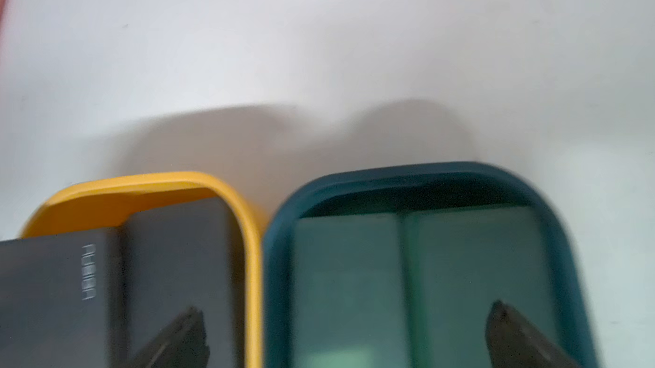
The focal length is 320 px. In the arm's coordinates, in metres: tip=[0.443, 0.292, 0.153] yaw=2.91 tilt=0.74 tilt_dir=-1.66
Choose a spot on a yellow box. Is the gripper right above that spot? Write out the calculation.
Yellow box: pixel (98, 204)
Going straight down, the gripper lands at: (365, 282)
Offset right in the image ≈ -0.177 m
Offset up in the image ≈ 0.040 m
Image right, in the arm's axes = (cos(yaw), sin(yaw)) = (cos(2.91), sin(2.91)) = (-0.973, 0.230)
Image up, in the arm's axes = (-sin(yaw), cos(yaw)) = (-0.230, -0.973)
Move = offset right * image right + offset up * image up = -0.177 * (-0.973, 0.230) + 0.040 * (-0.230, -0.973) = (0.163, -0.080) m
Goal = tip + move = (0.443, 0.292) + (0.163, -0.080) = (0.606, 0.212) m
Distance to move = sqrt(0.163^2 + (-0.080)^2) = 0.182 m
Lined up (within 0.02 m)? 0.182 >= 0.02, so no
